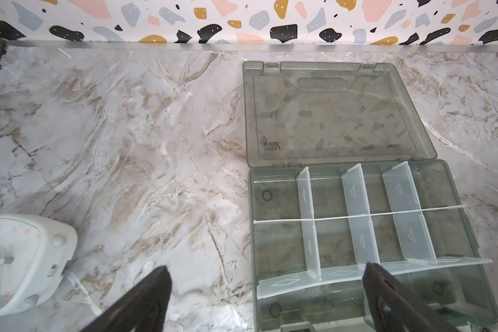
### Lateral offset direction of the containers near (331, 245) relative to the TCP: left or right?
right

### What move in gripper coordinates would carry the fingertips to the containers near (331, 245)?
9.4 cm to the right; 14.1 cm down; 14.8 cm forward

